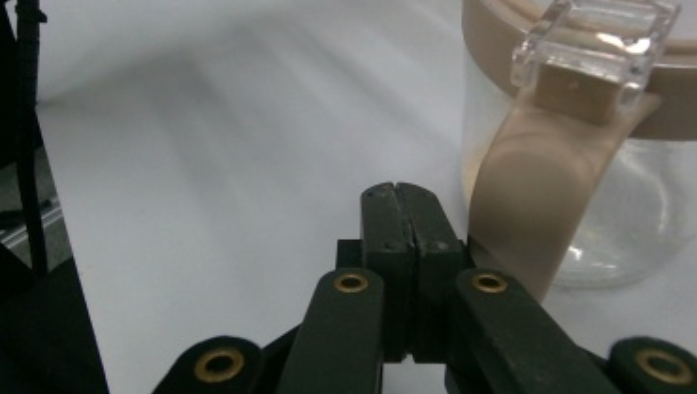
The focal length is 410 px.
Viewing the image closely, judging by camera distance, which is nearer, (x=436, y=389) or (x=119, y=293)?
(x=436, y=389)

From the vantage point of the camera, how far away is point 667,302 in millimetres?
124

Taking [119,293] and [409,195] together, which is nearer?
[409,195]

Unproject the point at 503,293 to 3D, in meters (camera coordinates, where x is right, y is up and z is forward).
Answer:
(0.026, -0.016, 0.067)

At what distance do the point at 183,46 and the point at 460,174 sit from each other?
8.16 inches

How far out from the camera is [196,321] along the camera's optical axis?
16.0 cm

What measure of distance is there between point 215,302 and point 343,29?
17.0 cm

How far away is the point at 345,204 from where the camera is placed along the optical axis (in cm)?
17.4

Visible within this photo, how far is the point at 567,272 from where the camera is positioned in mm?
137

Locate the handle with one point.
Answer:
(530, 206)

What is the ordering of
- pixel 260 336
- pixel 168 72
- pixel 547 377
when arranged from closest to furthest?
pixel 547 377 → pixel 260 336 → pixel 168 72

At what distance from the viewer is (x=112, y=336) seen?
6.50 inches

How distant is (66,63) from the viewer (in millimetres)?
293

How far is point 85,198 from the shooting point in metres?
0.21

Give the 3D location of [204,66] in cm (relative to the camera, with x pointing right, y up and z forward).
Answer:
(-8.8, 8.0, 25.4)

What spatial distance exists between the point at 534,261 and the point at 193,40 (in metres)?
0.26

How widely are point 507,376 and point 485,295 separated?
0.02 metres

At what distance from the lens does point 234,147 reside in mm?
209
